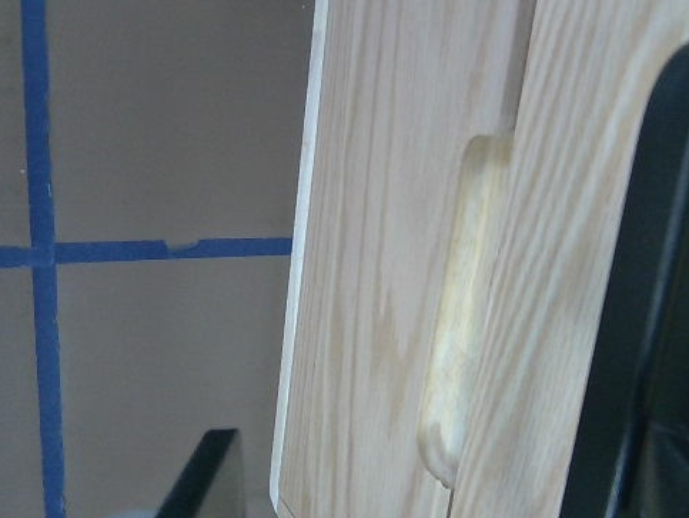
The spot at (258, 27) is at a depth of 33 centimeters.
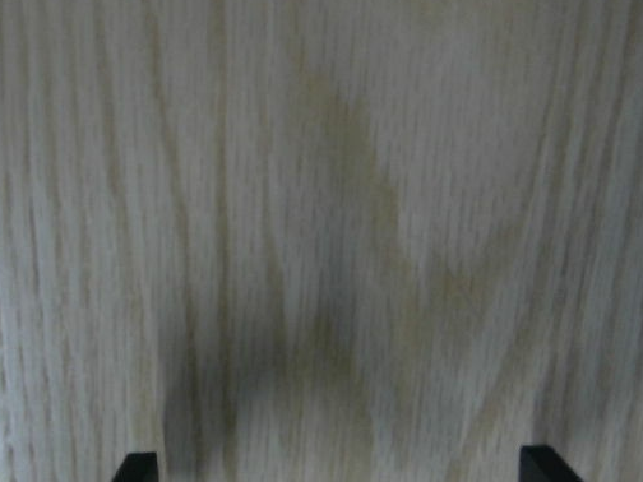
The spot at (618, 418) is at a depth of 18 centimeters.
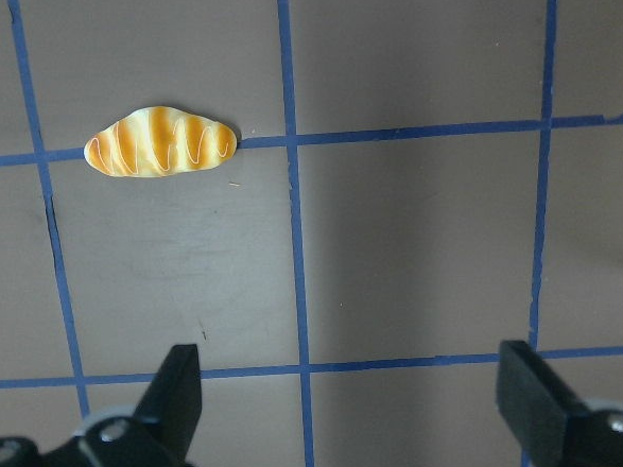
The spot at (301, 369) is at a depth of 53 centimeters.
